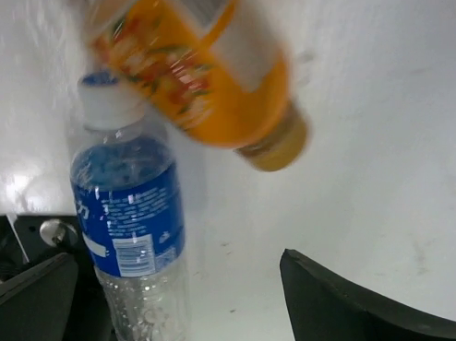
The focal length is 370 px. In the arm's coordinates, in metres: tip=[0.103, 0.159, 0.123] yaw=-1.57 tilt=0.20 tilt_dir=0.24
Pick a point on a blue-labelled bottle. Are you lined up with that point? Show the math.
Blue-labelled bottle: at (126, 187)
Where the gripper would land: (189, 139)
Error right in the picture: about -0.031 m
Error up in the picture: about 0.000 m
Picture right, in the arm's axes = (cos(yaw), sin(yaw)) = (cos(-1.57), sin(-1.57)) = (0.001, -1.000)
Picture up, in the arm's axes = (-sin(yaw), cos(yaw)) = (1.000, 0.001)
Move = error right * picture right + error up * picture up = -0.031 * (0.001, -1.000) + 0.000 * (1.000, 0.001) = (0.000, 0.031) m
Target = tip + move = (0.103, 0.159) + (0.000, 0.031) = (0.103, 0.190) m
Distance to move = sqrt(0.000^2 + 0.031^2) = 0.031 m
Lined up (within 0.02 m)? 0.031 >= 0.02, so no
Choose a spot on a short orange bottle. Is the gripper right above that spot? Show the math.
Short orange bottle: at (198, 50)
Where the gripper would land: (189, 139)
Error right in the picture: about 0.007 m
Error up in the picture: about 0.071 m
Picture right, in the arm's axes = (cos(yaw), sin(yaw)) = (cos(-1.57), sin(-1.57)) = (0.001, -1.000)
Picture up, in the arm's axes = (-sin(yaw), cos(yaw)) = (1.000, 0.001)
Move = error right * picture right + error up * picture up = 0.007 * (0.001, -1.000) + 0.071 * (1.000, 0.001) = (0.071, -0.007) m
Target = tip + move = (0.103, 0.159) + (0.071, -0.007) = (0.174, 0.152) m
Distance to move = sqrt(0.071^2 + (-0.007)^2) = 0.071 m
Lined up (within 0.02 m)? 0.071 >= 0.02, so no
